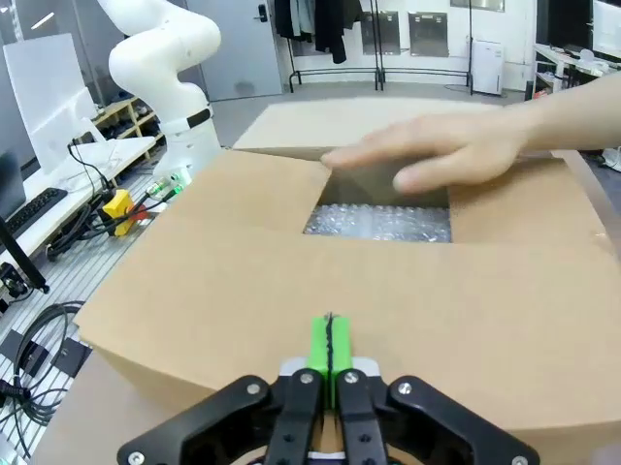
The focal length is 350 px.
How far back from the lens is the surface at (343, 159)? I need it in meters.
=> 0.29 m
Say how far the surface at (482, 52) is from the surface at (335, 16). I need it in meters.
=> 1.52 m
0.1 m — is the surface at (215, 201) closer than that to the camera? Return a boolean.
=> false
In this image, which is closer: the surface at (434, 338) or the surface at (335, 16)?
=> the surface at (434, 338)
